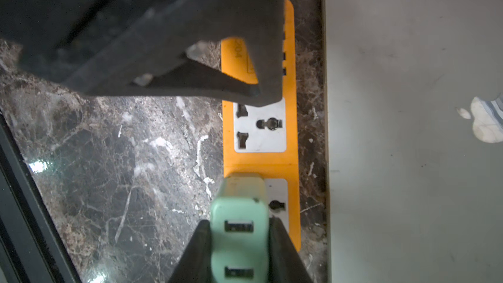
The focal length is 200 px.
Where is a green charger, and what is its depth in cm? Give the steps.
Location: (239, 207)
Opposite edges: (211, 234), (268, 234)
Span in pixels = 268 - 211 = 57 px
Actual span ≈ 2.4 cm
Depth = focal length × actual span / span in pixels = 200 × 2.4 / 57 = 8.4 cm
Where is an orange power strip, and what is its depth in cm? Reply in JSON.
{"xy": [273, 165], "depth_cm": 12.8}
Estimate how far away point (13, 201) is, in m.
0.176
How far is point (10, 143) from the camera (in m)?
0.179
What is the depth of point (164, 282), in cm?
16.5
